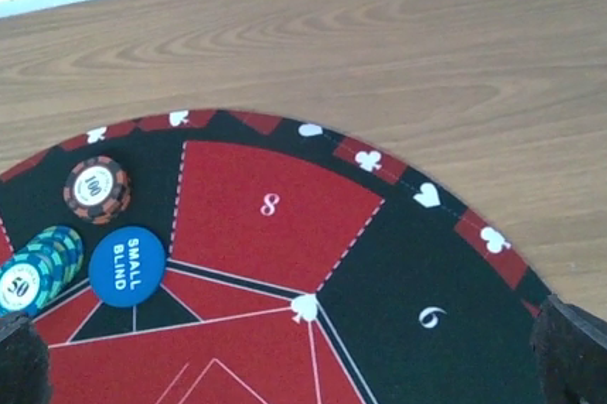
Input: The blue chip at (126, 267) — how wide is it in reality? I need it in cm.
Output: About 4.7 cm.
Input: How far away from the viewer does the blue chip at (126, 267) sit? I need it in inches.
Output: About 13.0 in.
